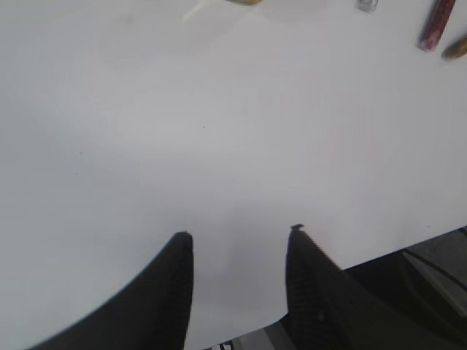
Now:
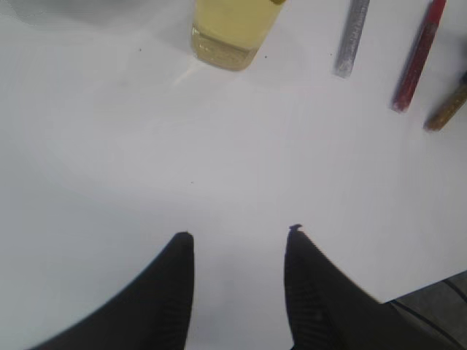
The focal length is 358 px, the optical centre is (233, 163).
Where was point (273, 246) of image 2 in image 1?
[288, 192]
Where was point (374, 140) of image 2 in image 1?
[398, 81]
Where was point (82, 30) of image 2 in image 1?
out of view
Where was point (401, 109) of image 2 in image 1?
[429, 47]
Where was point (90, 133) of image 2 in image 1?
[96, 75]
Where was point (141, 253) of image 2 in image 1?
[154, 198]
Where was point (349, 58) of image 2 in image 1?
out of view
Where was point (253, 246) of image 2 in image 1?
[267, 192]
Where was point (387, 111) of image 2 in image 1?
[414, 50]
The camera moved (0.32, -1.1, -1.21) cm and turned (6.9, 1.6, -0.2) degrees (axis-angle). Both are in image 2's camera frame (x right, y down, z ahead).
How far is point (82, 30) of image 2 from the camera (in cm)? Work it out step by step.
Same point in image 1: out of view, so can't triangulate
Depth: about 31.6 cm
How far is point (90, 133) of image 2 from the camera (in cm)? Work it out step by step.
Same point in image 1: (96, 75)
Lens distortion: small
Corrected for the turn = (96, 75) rotated by (-6.9, -1.6, 0.2) degrees = (88, 118)
Shift in y = 118 - 133 = -15 px
Pixels from centre = 118 - 163 = -45 px
Depth = (focal length * move down - pixels from centre * move ahead) / shift = (358 * (-1.1) - (-45) * (-1.21)) / (-15) = (-393.8 - 54.45) / (-15) = -448.25 / (-15) = 29.9 cm
